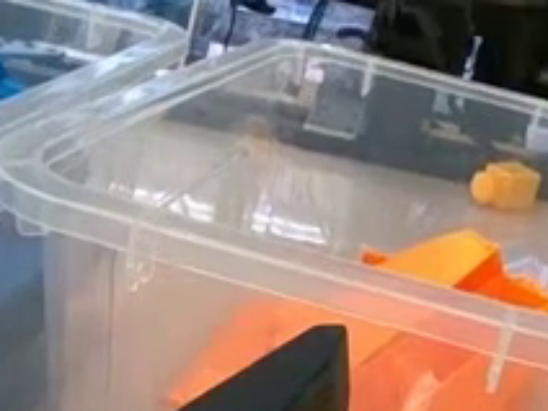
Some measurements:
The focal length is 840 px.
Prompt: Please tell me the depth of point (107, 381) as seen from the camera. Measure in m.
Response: 0.241 metres

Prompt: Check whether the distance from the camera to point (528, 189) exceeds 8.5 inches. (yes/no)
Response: yes

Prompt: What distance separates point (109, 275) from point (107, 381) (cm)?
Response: 3.7 centimetres

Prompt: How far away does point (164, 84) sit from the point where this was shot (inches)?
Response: 12.5 inches

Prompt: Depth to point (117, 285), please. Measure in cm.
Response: 22.2 centimetres

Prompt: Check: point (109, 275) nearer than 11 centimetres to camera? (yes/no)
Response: no

